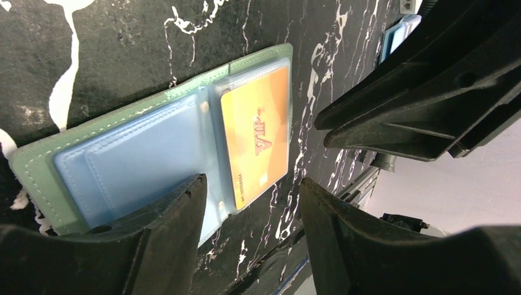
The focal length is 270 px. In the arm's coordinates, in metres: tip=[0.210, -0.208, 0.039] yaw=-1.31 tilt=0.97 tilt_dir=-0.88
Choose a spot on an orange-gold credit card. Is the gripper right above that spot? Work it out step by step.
Orange-gold credit card: at (254, 135)
Going straight down, the gripper lands at: (227, 170)
Error right in the image ≈ 0.022 m
Error up in the image ≈ 0.016 m
Image right, in the arm's axes = (cos(yaw), sin(yaw)) = (cos(-1.31), sin(-1.31)) = (0.258, -0.966)
Image up, in the arm's axes = (-sin(yaw), cos(yaw)) = (0.966, 0.258)
Move = error right · image right + error up · image up = 0.022 · (0.258, -0.966) + 0.016 · (0.966, 0.258) = (0.021, -0.017) m
Goal = tip + move = (0.210, -0.208) + (0.021, -0.017) = (0.231, -0.225) m
Length of the move = √(0.021² + (-0.017)²) = 0.027 m
Lined up (within 0.02 m)? 0.027 ≥ 0.02, so no
